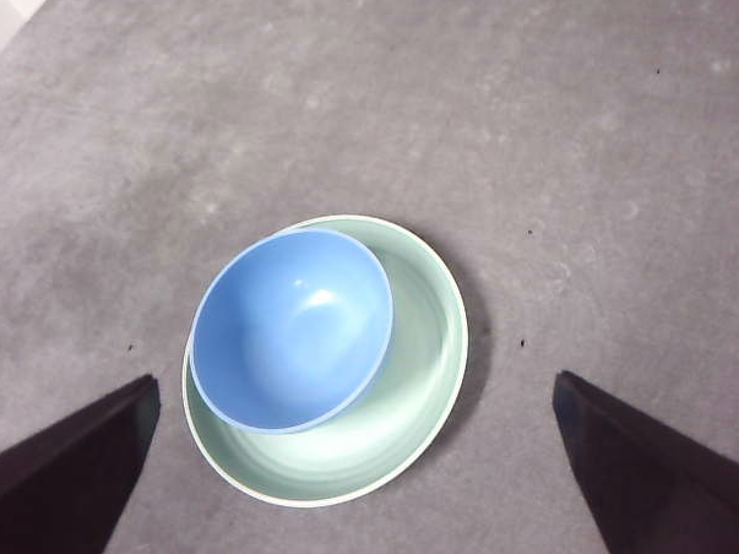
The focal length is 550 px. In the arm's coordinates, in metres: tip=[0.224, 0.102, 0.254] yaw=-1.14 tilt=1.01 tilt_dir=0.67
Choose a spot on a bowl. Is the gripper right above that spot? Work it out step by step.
Bowl: pixel (289, 329)
Going straight down, the gripper lands at: (500, 538)
Offset right in the image ≈ -0.130 m
Offset up in the image ≈ 0.139 m
Image right, in the arm's axes = (cos(yaw), sin(yaw)) = (cos(-1.14), sin(-1.14)) = (0.418, -0.909)
Image up, in the arm's axes = (-sin(yaw), cos(yaw)) = (0.909, 0.418)
Move = offset right · image right + offset up · image up = -0.130 · (0.418, -0.909) + 0.139 · (0.909, 0.418) = (0.072, 0.176) m
Goal = tip + move = (0.224, 0.102) + (0.072, 0.176) = (0.296, 0.278) m
Distance to move = √(0.072² + 0.176²) = 0.190 m
Lined up (within 0.02 m)? 0.190 ≥ 0.02, so no
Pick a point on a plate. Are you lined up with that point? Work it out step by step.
Plate: pixel (420, 383)
Going straight down, the gripper lands at: (500, 538)
Offset right in the image ≈ -0.037 m
Offset up in the image ≈ 0.090 m
Image right, in the arm's axes = (cos(yaw), sin(yaw)) = (cos(-1.14), sin(-1.14)) = (0.418, -0.909)
Image up, in the arm's axes = (-sin(yaw), cos(yaw)) = (0.909, 0.418)
Move = offset right · image right + offset up · image up = -0.037 · (0.418, -0.909) + 0.090 · (0.909, 0.418) = (0.066, 0.071) m
Goal = tip + move = (0.224, 0.102) + (0.066, 0.071) = (0.290, 0.173) m
Distance to move = √(0.066² + 0.071²) = 0.097 m
Lined up (within 0.02 m)? 0.097 ≥ 0.02, so no
